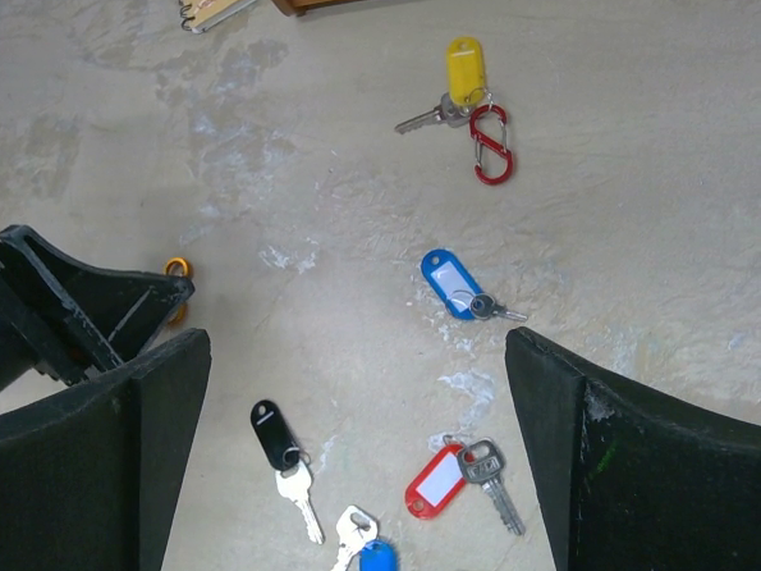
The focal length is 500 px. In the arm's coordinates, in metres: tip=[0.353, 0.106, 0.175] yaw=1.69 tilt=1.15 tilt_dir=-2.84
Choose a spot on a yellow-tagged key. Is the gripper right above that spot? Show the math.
Yellow-tagged key: pixel (464, 73)
Going straight down, the gripper lands at: (462, 367)
Error right in the picture ≈ 0.014 m
Error up in the picture ≈ 0.186 m
Picture right, in the arm's axes = (cos(yaw), sin(yaw)) = (cos(1.69), sin(1.69)) = (-0.119, 0.993)
Picture up, in the arm's axes = (-sin(yaw), cos(yaw)) = (-0.993, -0.119)
Move = error right × picture right + error up × picture up = 0.014 × (-0.119, 0.993) + 0.186 × (-0.993, -0.119) = (-0.186, -0.008) m
Target = tip + move = (0.353, 0.106) + (-0.186, -0.008) = (0.167, 0.098) m
Length of the move = √((-0.186)² + (-0.008)²) = 0.186 m
Lined up (within 0.02 m)? 0.186 ≥ 0.02, so no
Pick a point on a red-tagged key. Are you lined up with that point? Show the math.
Red-tagged key: pixel (439, 482)
Going straight down, the gripper lands at: (462, 367)
Error right in the picture ≈ -0.016 m
Error up in the picture ≈ -0.064 m
Picture right, in the arm's axes = (cos(yaw), sin(yaw)) = (cos(1.69), sin(1.69)) = (-0.119, 0.993)
Picture up, in the arm's axes = (-sin(yaw), cos(yaw)) = (-0.993, -0.119)
Move = error right × picture right + error up × picture up = -0.016 × (-0.119, 0.993) + (-0.064) × (-0.993, -0.119) = (0.065, -0.008) m
Target = tip + move = (0.353, 0.106) + (0.065, -0.008) = (0.418, 0.098) m
Length of the move = √(0.065² + (-0.008)²) = 0.065 m
Lined up (within 0.02 m)? 0.065 ≥ 0.02, so no
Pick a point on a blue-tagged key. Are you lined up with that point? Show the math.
Blue-tagged key: pixel (455, 286)
Going straight down, the gripper lands at: (462, 367)
Error right in the picture ≈ 0.001 m
Error up in the picture ≈ 0.048 m
Picture right, in the arm's axes = (cos(yaw), sin(yaw)) = (cos(1.69), sin(1.69)) = (-0.119, 0.993)
Picture up, in the arm's axes = (-sin(yaw), cos(yaw)) = (-0.993, -0.119)
Move = error right × picture right + error up × picture up = 0.001 × (-0.119, 0.993) + 0.048 × (-0.993, -0.119) = (-0.048, -0.005) m
Target = tip + move = (0.353, 0.106) + (-0.048, -0.005) = (0.305, 0.101) m
Length of the move = √((-0.048)² + (-0.005)²) = 0.048 m
Lined up (within 0.02 m)? 0.048 ≥ 0.02, so no
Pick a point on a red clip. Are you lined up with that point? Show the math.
Red clip: pixel (493, 144)
Going straight down, the gripper lands at: (462, 367)
Error right in the picture ≈ 0.028 m
Error up in the picture ≈ 0.134 m
Picture right, in the arm's axes = (cos(yaw), sin(yaw)) = (cos(1.69), sin(1.69)) = (-0.119, 0.993)
Picture up, in the arm's axes = (-sin(yaw), cos(yaw)) = (-0.993, -0.119)
Move = error right × picture right + error up × picture up = 0.028 × (-0.119, 0.993) + 0.134 × (-0.993, -0.119) = (-0.136, 0.012) m
Target = tip + move = (0.353, 0.106) + (-0.136, 0.012) = (0.217, 0.118) m
Length of the move = √((-0.136)² + 0.012²) = 0.137 m
Lined up (within 0.02 m)? 0.137 ≥ 0.02, so no
